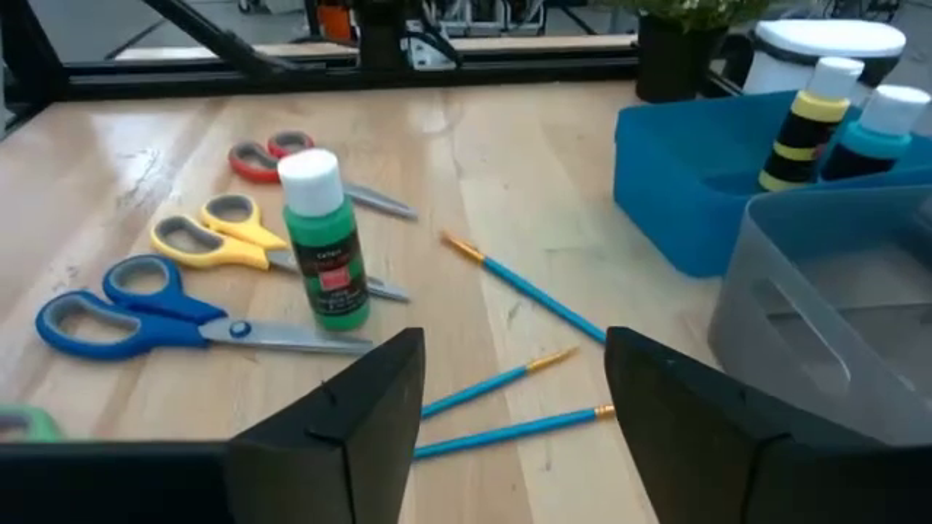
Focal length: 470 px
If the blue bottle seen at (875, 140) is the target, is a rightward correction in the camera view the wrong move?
No.
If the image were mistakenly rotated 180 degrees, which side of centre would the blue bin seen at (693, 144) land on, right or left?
Left.
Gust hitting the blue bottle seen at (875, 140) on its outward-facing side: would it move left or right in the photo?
Left.
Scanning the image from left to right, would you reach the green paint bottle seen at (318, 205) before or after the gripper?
Before.
